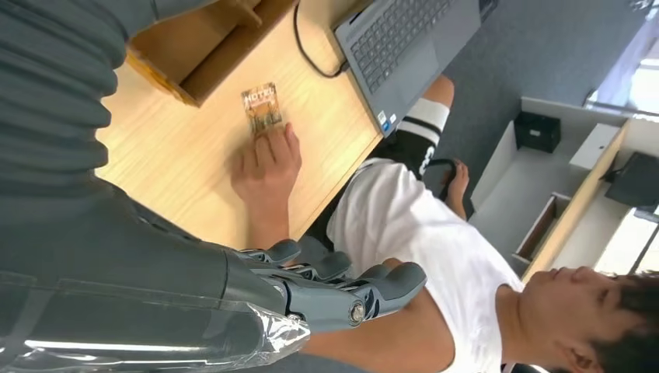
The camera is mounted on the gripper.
Measured from the camera, the spot at pixel (294, 125) is 532 mm away.
The spot at pixel (242, 169) lies at a distance from the spot at pixel (231, 182) of about 24 mm.
The estimated depth of the spot at pixel (242, 169) from the camera is 473 mm.
In this image, the depth of the spot at pixel (165, 218) is roughly 476 mm.
The distance between the lens and the spot at pixel (231, 182) is 479 mm.
